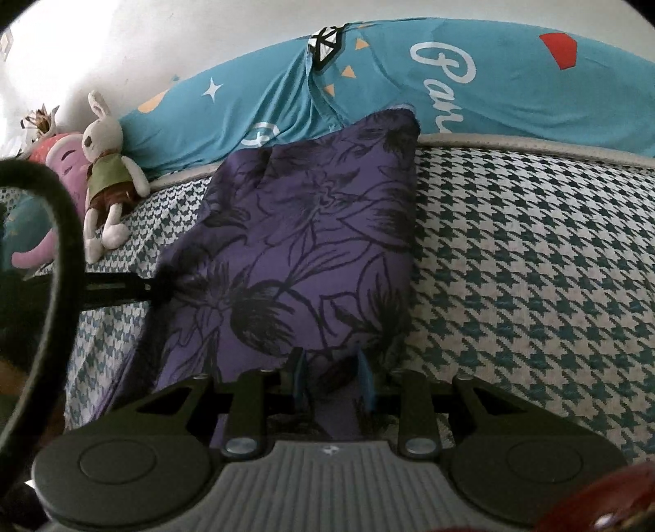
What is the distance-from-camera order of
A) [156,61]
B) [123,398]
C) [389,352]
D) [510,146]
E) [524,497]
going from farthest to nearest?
[156,61] > [510,146] > [123,398] > [389,352] > [524,497]

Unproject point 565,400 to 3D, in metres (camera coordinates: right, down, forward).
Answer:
(0.149, 0.074, 0.141)

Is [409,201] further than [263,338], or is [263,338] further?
[409,201]

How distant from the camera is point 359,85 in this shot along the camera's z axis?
0.35 meters

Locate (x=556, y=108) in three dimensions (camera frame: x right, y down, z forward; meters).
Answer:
(0.302, -0.235, 0.272)

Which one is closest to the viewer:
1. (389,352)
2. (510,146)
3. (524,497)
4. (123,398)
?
(524,497)

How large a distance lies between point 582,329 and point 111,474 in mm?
258

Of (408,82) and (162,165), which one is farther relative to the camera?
(162,165)

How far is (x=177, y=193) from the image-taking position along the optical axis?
46.7 cm

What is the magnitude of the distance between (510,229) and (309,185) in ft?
0.62

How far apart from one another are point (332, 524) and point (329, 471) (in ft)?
0.04

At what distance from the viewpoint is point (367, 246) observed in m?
0.20

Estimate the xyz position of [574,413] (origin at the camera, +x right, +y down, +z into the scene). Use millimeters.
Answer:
(153, 81, 132)

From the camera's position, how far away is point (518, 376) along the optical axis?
0.16 meters

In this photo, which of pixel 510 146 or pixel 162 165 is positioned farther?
pixel 162 165

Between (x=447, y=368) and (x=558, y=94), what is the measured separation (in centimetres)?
39.1

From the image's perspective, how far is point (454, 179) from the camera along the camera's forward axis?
0.962 feet

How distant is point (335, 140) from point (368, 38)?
17.8 cm

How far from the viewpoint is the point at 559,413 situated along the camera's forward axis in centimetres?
13.7

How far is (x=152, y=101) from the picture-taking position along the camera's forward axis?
1.549ft

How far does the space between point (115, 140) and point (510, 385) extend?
0.76m

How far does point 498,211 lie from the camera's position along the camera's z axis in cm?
25.1

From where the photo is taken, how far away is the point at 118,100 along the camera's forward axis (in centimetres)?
55.7
